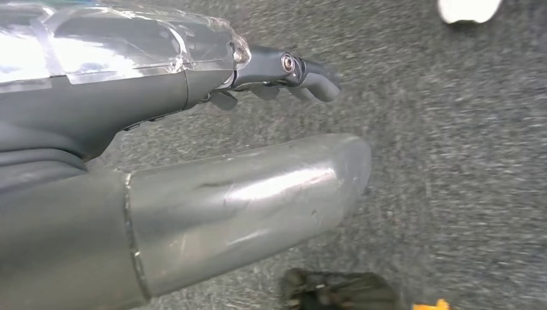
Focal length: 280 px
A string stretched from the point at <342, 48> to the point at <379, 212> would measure 28.3 cm.
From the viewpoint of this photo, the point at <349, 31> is 48.8 cm away.
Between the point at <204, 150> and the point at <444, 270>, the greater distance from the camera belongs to the point at <204, 150>.
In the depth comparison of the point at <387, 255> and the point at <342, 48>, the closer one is the point at <387, 255>.
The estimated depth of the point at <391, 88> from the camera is 43.7 cm.
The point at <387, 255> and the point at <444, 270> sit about 7.2 cm from each other.
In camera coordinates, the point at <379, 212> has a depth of 41.4 cm.
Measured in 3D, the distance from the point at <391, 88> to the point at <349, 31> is 13.5 cm.
